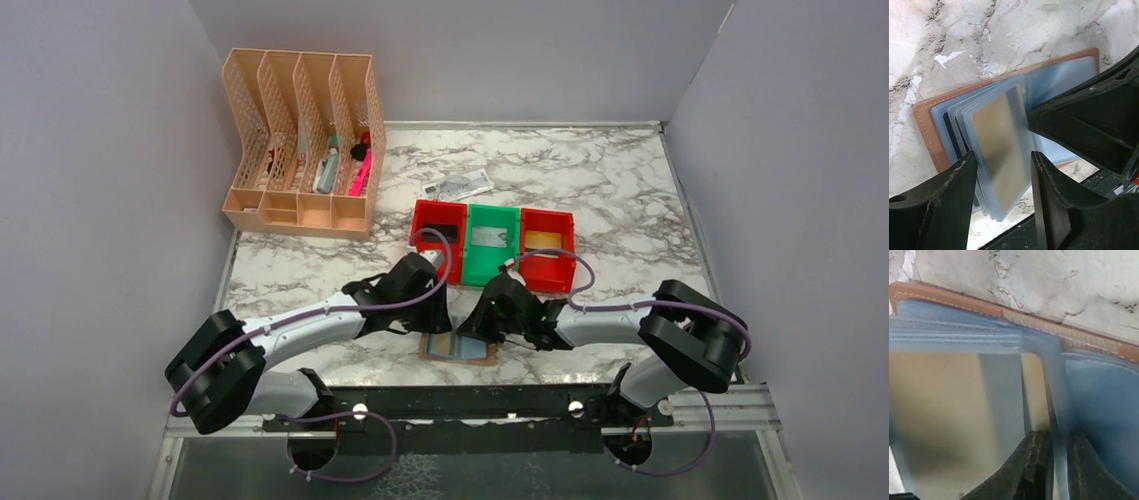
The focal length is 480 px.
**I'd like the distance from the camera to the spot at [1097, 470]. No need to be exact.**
105mm.

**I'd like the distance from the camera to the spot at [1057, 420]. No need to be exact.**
143mm.

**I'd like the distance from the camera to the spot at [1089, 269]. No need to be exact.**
118mm.

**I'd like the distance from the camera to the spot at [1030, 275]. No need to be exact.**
136mm.

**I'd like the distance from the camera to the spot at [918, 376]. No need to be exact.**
162mm.

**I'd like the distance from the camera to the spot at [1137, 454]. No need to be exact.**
127mm.

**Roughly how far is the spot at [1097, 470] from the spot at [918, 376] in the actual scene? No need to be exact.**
78mm.

